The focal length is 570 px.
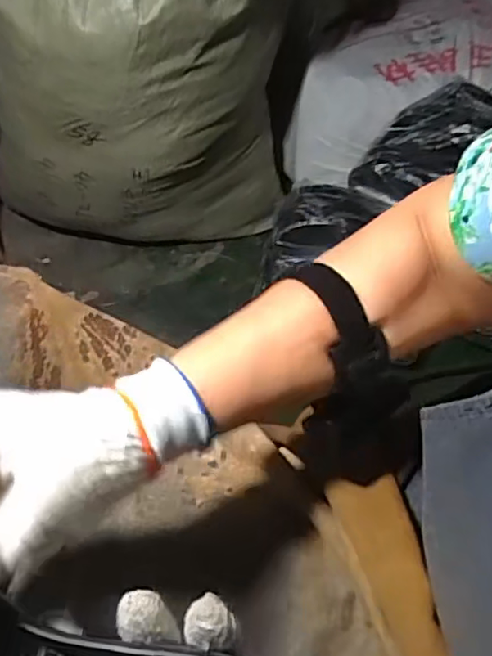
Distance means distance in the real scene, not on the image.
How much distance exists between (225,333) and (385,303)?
0.308 feet

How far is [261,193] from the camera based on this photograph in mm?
1290

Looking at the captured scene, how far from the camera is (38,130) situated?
37.87 inches

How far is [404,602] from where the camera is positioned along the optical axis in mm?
344

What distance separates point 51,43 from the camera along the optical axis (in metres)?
0.81

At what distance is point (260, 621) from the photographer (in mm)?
404

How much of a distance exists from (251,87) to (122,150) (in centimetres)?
26.0

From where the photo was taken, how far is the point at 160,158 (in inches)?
38.45

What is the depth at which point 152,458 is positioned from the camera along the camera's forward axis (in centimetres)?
29.3

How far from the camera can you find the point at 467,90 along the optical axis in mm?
1071

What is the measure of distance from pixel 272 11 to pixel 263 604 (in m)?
0.83

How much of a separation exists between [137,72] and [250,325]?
0.62 m

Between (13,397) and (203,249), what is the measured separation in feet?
3.44

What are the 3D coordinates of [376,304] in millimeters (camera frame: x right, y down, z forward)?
(73, -14, 343)

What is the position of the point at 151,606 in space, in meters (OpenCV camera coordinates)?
(-0.045, 0.126, 0.263)

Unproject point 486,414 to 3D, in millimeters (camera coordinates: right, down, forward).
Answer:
(110, 39, 283)

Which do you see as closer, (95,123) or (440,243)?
(440,243)

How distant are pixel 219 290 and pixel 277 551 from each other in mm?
869

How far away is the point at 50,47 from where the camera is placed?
81.3 centimetres
